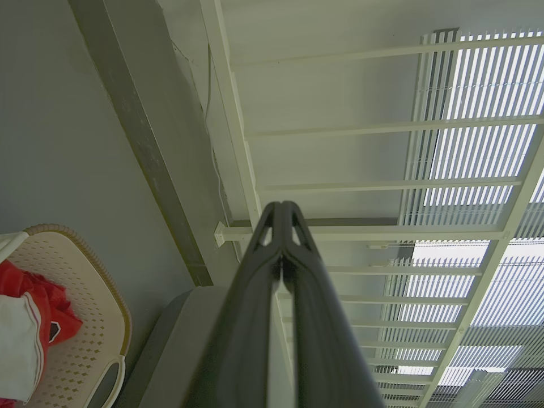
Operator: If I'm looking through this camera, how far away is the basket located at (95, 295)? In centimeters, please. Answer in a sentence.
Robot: Seen from the camera, the basket located at (95, 295) lies at a depth of 43.4 cm.
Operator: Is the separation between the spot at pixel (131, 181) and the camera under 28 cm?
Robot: No
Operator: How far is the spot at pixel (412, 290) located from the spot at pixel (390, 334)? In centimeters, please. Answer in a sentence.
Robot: In the real scene, the spot at pixel (412, 290) and the spot at pixel (390, 334) are separated by 28.8 cm, point to point.
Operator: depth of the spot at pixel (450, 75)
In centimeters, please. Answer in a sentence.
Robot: Looking through the camera, the spot at pixel (450, 75) is about 75.8 cm away.
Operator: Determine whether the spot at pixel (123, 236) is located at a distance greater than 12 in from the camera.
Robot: Yes
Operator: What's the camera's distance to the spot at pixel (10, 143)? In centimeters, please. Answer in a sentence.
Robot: The spot at pixel (10, 143) appears at a camera distance of 39.1 cm.
